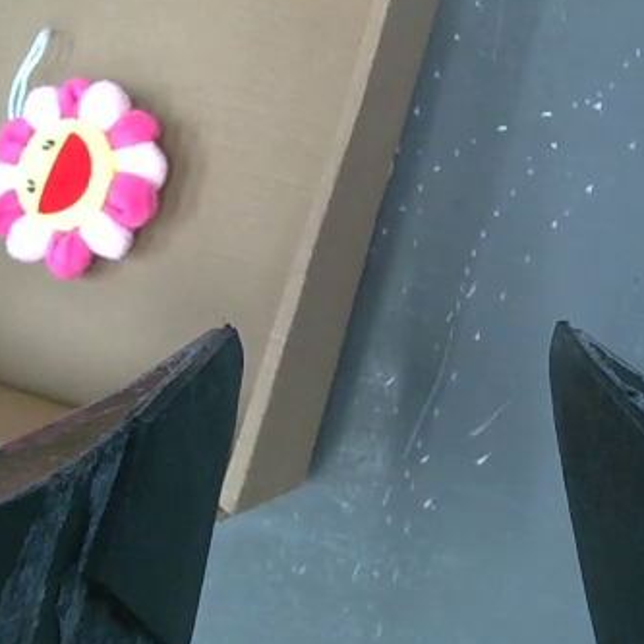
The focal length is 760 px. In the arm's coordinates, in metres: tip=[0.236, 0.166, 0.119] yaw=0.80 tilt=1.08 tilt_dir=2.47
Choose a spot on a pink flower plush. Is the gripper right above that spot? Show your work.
Pink flower plush: at (80, 171)
Where the gripper would land: (454, 365)
Gap right in the image ≈ -0.127 m
Gap up in the image ≈ 0.066 m
Image right, in the arm's axes = (cos(yaw), sin(yaw)) = (cos(0.80), sin(0.80)) = (0.697, 0.717)
Image up, in the arm's axes = (-sin(yaw), cos(yaw)) = (-0.717, 0.697)
Move = gap right · image right + gap up · image up = -0.127 · (0.697, 0.717) + 0.066 · (-0.717, 0.697) = (-0.136, -0.045) m
Goal = tip + move = (0.236, 0.166) + (-0.136, -0.045) = (0.100, 0.121) m
Distance to move = √((-0.136)² + (-0.045)²) = 0.143 m
Lined up (within 0.02 m)? 0.143 ≥ 0.02, so no
